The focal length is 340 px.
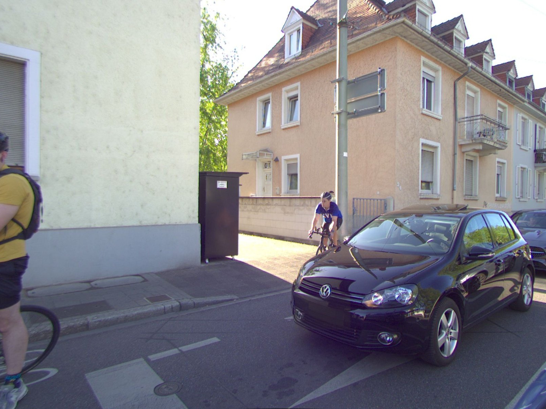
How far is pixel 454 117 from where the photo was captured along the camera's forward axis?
14.7m

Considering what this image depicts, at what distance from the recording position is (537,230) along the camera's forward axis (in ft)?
24.5

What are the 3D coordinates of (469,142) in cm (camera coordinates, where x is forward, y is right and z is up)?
(1522, 898, 271)

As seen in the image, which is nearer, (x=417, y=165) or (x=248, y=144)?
(x=417, y=165)

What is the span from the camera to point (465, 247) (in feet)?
14.1

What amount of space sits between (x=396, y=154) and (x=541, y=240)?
5.66m

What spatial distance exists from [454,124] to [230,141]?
40.2 feet

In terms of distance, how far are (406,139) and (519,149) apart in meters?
13.0

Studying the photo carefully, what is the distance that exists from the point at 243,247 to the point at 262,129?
989 cm

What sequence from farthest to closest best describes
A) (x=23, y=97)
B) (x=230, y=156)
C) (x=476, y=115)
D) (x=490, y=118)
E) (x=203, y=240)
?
(x=230, y=156) → (x=476, y=115) → (x=490, y=118) → (x=203, y=240) → (x=23, y=97)

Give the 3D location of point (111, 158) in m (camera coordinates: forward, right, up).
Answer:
(6.22, -2.92, 0.80)

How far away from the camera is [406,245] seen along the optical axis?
5.24m

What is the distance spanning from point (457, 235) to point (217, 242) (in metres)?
5.11

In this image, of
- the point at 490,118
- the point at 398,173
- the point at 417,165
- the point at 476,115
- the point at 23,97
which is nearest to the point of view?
the point at 23,97

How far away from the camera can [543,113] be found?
22.5 m

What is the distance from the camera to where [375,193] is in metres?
12.7

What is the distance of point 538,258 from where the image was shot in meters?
7.10

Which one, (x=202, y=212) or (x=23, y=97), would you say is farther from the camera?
(x=202, y=212)

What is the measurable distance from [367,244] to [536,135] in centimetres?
2521

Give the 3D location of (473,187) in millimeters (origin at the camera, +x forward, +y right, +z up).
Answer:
(16650, 10038, 797)

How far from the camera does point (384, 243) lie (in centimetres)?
523

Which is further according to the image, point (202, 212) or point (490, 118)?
point (490, 118)

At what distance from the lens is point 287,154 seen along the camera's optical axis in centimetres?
1661
